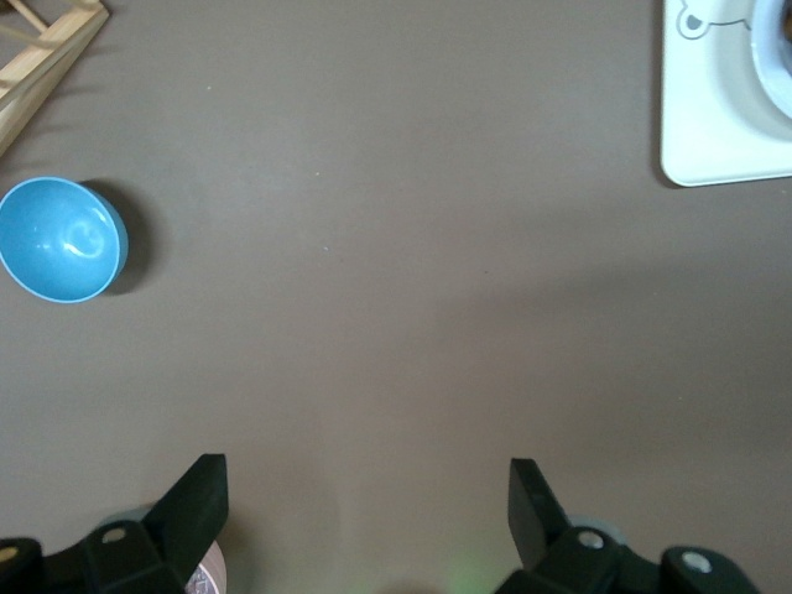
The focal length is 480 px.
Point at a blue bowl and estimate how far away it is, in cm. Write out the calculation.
Location: (58, 239)
Opposite edges: (64, 180), (64, 302)
Apparent size = 302 - 180 = 122 px
True size ≈ 13.6 cm
Distance from the camera = focal length × true size / apparent size = 480 × 13.6 / 122 = 53.5 cm
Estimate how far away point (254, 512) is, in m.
0.645
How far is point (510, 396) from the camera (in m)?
0.605
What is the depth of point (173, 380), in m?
0.602
